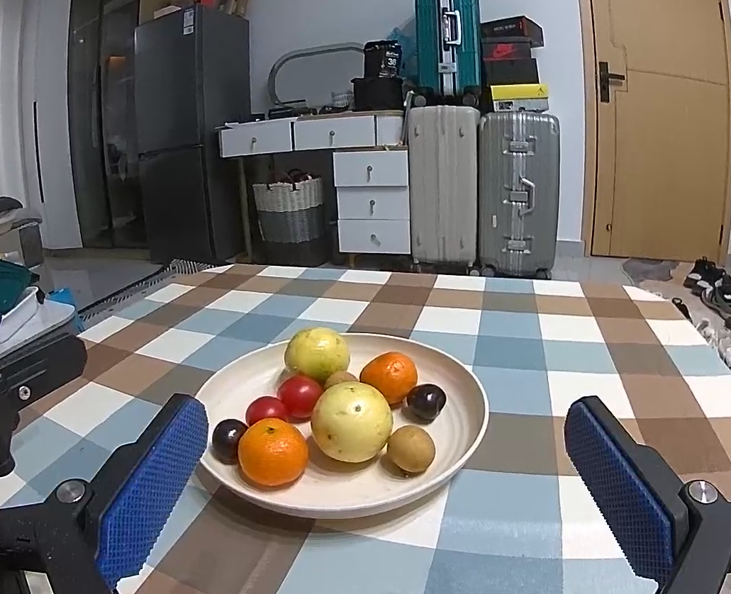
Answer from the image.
Say the depth of the surface at column 252, row 57.
A: 5.60 m
B: 2.63 m
Answer:
B
Say the depth of the surface at column 694, row 410.
A: 0.49 m
B: 0.29 m
Answer:
B
Say the depth of the surface at column 52, row 140.
A: 9.47 m
B: 2.77 m
C: 6.29 m
D: 4.18 m
Answer:
B
Say the depth of the surface at column 486, row 71.
A: 3.44 m
B: 2.02 m
Answer:
B
Say the depth of the surface at column 106, row 68.
A: 8.65 m
B: 4.66 m
C: 2.51 m
D: 16.07 m
Answer:
C
Say the depth of the surface at column 165, row 251.
A: 1.26 m
B: 0.60 m
C: 2.64 m
D: 0.29 m
Answer:
C
What is the direct line distance between the surface at column 106, row 68 and the surface at column 694, row 410?
A: 7.92 m
B: 11.70 m
C: 5.36 m
D: 3.63 m
Answer:
D
From this vantage point, how far off is the surface at column 302, row 311?
A: 0.29 m
B: 0.54 m
Answer:
B
